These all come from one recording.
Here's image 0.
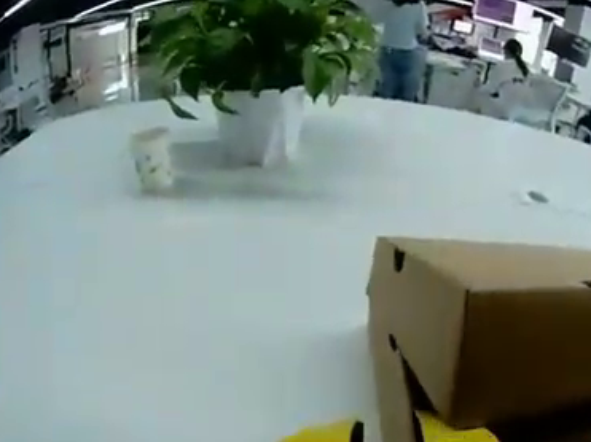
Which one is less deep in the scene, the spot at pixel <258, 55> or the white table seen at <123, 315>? the white table seen at <123, 315>
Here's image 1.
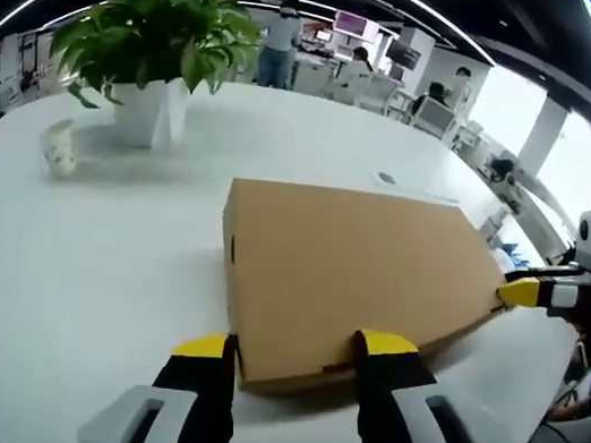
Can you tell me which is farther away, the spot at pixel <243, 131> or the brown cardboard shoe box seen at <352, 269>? the spot at pixel <243, 131>
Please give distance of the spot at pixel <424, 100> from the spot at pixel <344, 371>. about 300.2 centimeters
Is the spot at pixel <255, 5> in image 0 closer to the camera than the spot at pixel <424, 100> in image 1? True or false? true
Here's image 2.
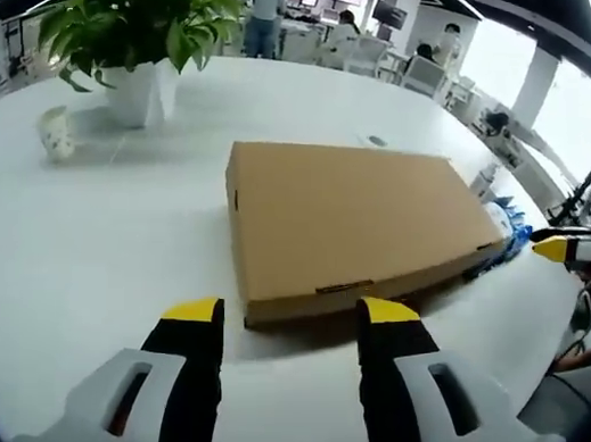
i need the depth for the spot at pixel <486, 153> about 69.4 centimeters
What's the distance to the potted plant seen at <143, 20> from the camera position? about 19.0 centimeters
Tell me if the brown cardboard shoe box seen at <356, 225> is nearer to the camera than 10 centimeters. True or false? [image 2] false
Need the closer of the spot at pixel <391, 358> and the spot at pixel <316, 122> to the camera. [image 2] the spot at pixel <391, 358>
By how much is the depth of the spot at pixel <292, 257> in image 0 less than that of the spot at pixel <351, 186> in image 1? 6.2 centimeters
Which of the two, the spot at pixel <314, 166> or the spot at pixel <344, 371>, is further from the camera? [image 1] the spot at pixel <314, 166>
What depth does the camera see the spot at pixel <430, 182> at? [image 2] about 24.5 centimeters
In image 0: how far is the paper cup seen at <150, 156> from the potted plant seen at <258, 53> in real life about 20.8 centimeters
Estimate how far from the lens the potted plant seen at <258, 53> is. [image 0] about 42.0 centimeters
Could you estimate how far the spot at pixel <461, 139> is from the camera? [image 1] about 356.4 centimeters
